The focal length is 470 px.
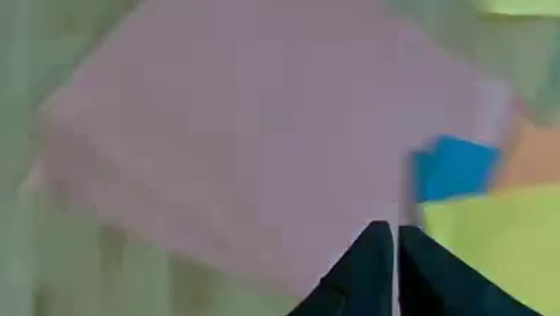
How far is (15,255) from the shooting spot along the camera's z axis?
342 millimetres

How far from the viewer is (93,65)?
37.4cm

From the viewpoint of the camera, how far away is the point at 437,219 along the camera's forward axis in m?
0.351

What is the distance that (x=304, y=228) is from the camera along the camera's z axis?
349 millimetres

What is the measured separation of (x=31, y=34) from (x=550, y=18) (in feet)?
1.401

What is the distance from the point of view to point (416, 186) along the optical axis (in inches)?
14.06

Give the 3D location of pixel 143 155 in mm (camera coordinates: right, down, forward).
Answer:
(-97, -1, 359)

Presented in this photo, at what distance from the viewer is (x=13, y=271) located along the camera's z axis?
340mm

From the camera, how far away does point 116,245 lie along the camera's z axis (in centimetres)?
34.5

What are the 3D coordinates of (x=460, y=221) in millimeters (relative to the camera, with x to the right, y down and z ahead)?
(141, 49, 350)

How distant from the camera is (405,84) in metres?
0.376

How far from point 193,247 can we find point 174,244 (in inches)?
0.52

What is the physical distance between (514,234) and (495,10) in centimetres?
19.6

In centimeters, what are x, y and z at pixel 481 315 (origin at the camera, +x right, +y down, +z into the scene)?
(2.8, 2.2, 6.1)

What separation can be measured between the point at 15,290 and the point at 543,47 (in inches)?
17.65

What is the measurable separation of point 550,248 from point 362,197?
0.157m

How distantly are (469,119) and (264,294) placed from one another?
21.3cm

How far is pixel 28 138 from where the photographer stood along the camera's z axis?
36.1 cm
